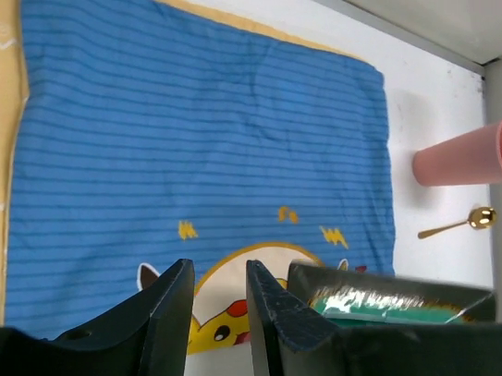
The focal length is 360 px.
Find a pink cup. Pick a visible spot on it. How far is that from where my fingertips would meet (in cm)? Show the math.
Where the fingertips would meet: at (217, 266), depth ≈ 14.9 cm
Pink cup: at (486, 154), depth ≈ 47.3 cm
Ahead = object depth - fingertip depth = 47.3 - 14.9 = 32.4 cm
Right of the fingertips ≈ 34.3 cm
Down from the fingertips ≈ -11.2 cm
Distance = √(ahead² + right² + down²) = √(32.4² + 34.3² + (-11.2)²) = 48.5 cm
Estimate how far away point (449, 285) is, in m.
0.328
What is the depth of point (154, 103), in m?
0.359
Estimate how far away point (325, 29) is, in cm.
49.9
